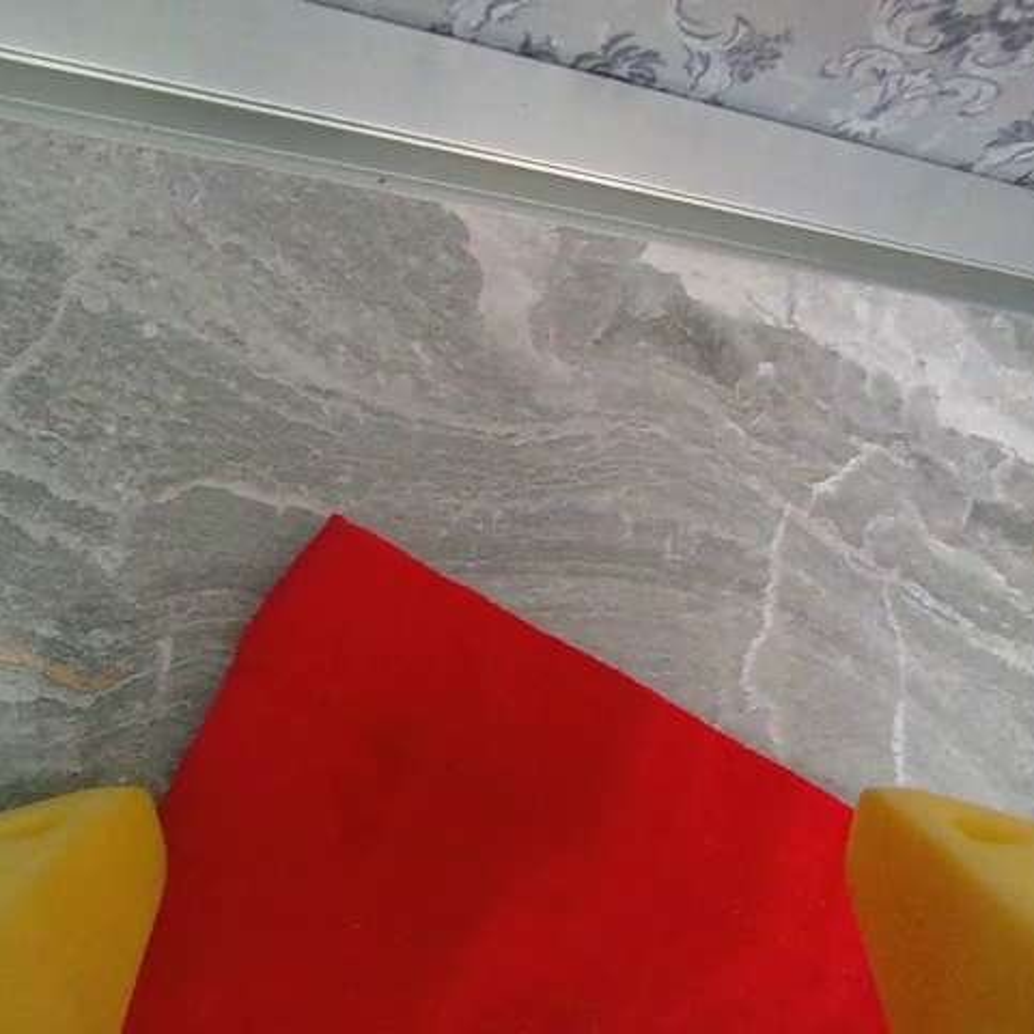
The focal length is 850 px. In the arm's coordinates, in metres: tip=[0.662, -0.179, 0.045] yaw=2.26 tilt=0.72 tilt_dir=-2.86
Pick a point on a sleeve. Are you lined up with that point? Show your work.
Sleeve: pixel (438, 798)
Spot straight below the gripper: (467, 819)
Gap right in the image ~ -0.004 m
Gap up in the image ~ 0.003 m
Image right, in the arm's axes = (cos(yaw), sin(yaw)) = (cos(2.26), sin(2.26)) = (-0.636, 0.772)
Image up, in the arm's axes = (-sin(yaw), cos(yaw)) = (-0.772, -0.636)
Move = gap right * image right + gap up * image up = -0.004 * (-0.636, 0.772) + 0.003 * (-0.772, -0.636) = (0.000, -0.005) m
Goal = tip + move = (0.662, -0.179) + (0.000, -0.005) = (0.662, -0.184) m
Distance to move = sqrt(0.000**2 + (-0.005)**2) = 0.005 m
Lined up (within 0.02 m)? 0.005 < 0.02, so yes
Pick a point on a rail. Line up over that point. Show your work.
Rail: pixel (438, 108)
Spot straight below the gripper: (467, 819)
Gap right in the image ~ -0.003 m
Gap up in the image ~ 0.110 m
Image right, in the arm's axes = (cos(yaw), sin(yaw)) = (cos(2.26), sin(2.26)) = (-0.636, 0.772)
Image up, in the arm's axes = (-sin(yaw), cos(yaw)) = (-0.772, -0.636)
Move = gap right * image right + gap up * image up = -0.003 * (-0.636, 0.772) + 0.110 * (-0.772, -0.636) = (-0.083, -0.072) m
Goal = tip + move = (0.662, -0.179) + (-0.083, -0.072) = (0.579, -0.251) m
Distance to move = sqrt((-0.083)**2 + (-0.072)**2) = 0.110 m
Lined up before moving (within 0.02 m)? 0.110 >= 0.02, so no
